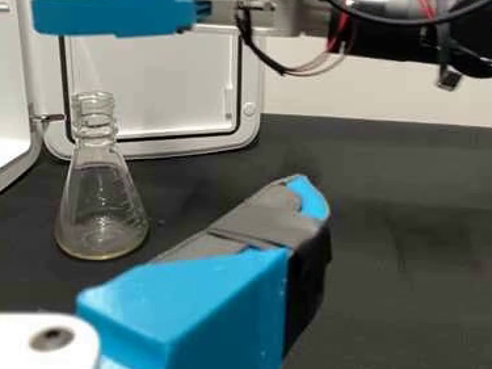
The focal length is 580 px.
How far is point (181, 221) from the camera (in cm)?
55.7
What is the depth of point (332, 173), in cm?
66.8
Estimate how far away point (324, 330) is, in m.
0.406
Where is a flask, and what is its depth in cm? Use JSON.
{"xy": [102, 219], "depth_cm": 48.3}
